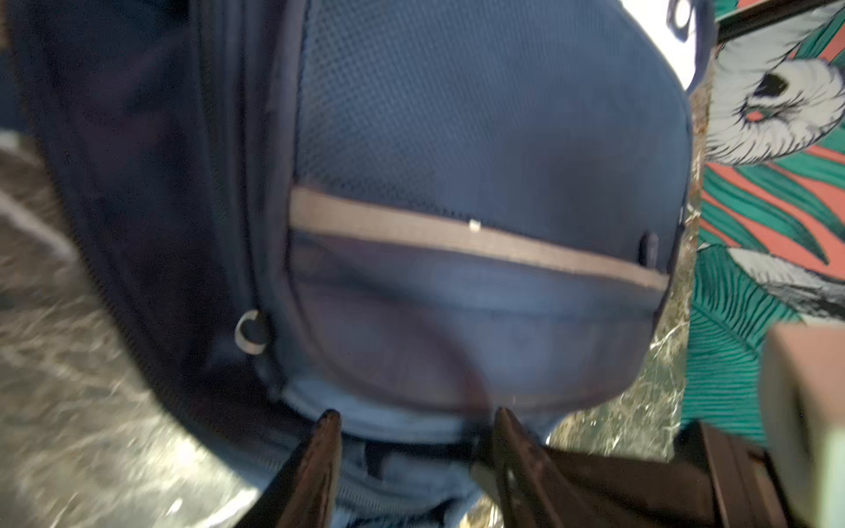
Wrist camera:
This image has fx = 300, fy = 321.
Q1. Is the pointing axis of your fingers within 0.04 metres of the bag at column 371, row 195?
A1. No

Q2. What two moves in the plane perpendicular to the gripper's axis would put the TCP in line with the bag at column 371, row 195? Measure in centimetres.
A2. Shift 1.2 centimetres left and 6.4 centimetres up.

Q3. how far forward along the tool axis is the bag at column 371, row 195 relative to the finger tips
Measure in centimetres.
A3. 2.1 centimetres more.

